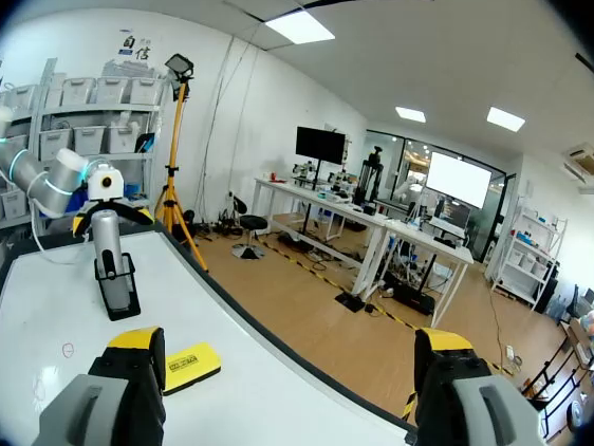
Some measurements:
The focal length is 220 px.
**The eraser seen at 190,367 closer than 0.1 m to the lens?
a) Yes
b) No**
b

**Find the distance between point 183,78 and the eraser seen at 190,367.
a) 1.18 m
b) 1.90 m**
b

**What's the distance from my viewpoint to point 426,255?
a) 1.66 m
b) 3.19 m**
b

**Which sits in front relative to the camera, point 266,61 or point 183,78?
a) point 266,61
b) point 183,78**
b

